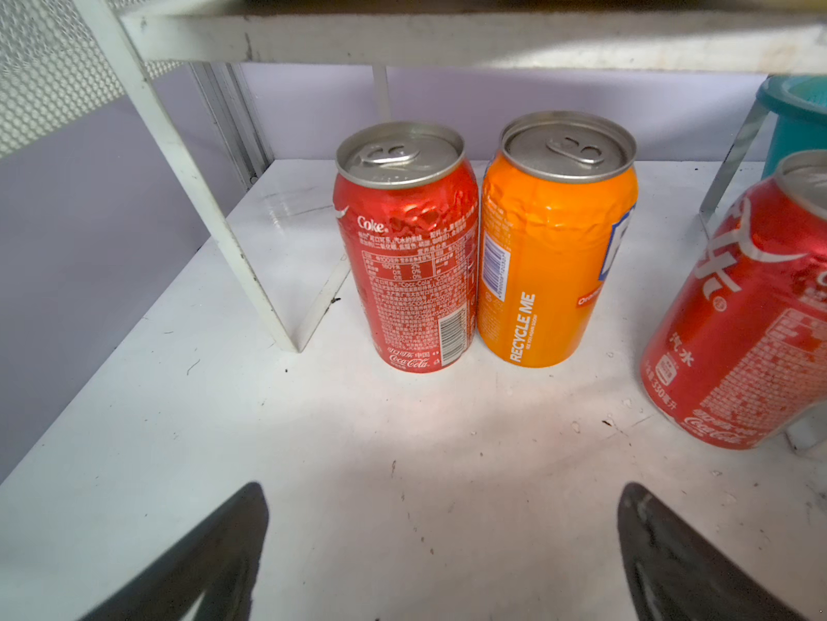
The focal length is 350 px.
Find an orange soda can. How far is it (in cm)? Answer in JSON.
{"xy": [560, 184], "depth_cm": 12.7}
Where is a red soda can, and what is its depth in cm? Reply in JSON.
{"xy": [404, 186], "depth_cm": 12.9}
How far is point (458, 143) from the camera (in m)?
0.145
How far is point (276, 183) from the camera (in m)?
0.366
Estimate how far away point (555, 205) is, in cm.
12.9
